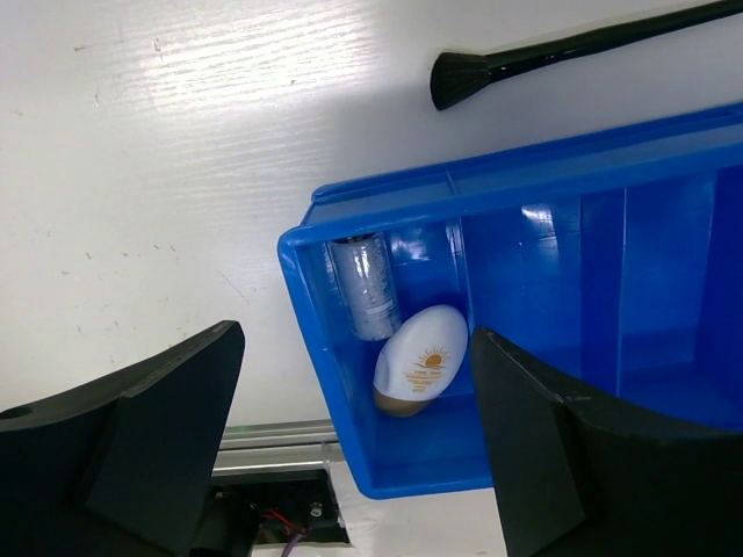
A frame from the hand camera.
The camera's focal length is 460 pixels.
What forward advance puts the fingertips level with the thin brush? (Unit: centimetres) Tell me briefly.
16.5 cm or so.
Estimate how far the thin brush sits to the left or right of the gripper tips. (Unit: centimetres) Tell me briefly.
Just about 5.4 cm right.
